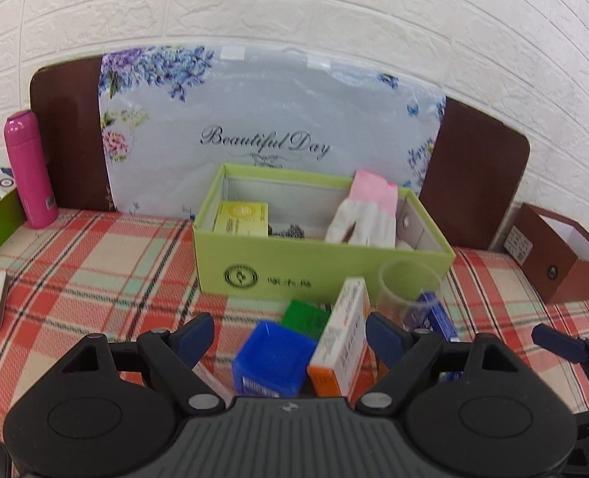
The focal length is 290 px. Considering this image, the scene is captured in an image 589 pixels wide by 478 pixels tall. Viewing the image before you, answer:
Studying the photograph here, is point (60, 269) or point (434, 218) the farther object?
point (434, 218)

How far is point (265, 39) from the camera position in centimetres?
31.2

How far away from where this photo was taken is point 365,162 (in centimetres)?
39.4

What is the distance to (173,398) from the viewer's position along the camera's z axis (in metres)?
0.061

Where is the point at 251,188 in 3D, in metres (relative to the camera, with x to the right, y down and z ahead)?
(-0.060, -0.071, 0.405)

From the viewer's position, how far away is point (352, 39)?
1.035 feet

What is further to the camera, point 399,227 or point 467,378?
point 399,227

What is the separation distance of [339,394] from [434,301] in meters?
0.134

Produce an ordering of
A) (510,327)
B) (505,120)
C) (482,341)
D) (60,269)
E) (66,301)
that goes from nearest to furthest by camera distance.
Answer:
(482,341), (66,301), (60,269), (510,327), (505,120)

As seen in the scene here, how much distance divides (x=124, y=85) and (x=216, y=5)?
0.533ft

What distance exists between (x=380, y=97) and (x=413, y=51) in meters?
0.093

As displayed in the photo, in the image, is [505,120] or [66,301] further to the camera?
[505,120]

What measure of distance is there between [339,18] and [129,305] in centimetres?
43.1

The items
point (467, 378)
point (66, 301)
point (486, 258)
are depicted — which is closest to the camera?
point (467, 378)

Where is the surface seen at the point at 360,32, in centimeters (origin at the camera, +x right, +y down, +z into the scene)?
(8.7, -27.2, 30.9)

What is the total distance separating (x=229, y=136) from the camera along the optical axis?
0.364 metres

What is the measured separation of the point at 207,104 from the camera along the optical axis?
0.336 m

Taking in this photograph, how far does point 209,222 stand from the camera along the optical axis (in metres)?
0.316

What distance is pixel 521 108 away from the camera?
1.167 ft

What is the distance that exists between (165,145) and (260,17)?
0.216 m

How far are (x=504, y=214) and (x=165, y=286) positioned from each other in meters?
0.577

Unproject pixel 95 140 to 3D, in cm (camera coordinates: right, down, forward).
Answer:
(-29.6, -14.9, 34.4)

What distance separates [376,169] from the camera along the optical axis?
40.0 cm
